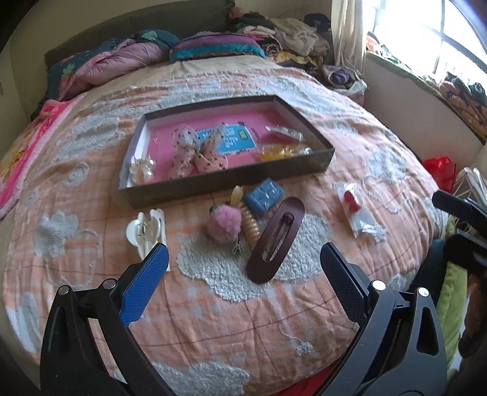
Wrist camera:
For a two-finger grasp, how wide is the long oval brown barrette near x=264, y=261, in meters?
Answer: 0.034 m
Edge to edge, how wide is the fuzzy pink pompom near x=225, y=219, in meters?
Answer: 0.033 m
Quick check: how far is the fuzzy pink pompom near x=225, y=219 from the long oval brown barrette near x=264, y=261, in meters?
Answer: 0.059 m
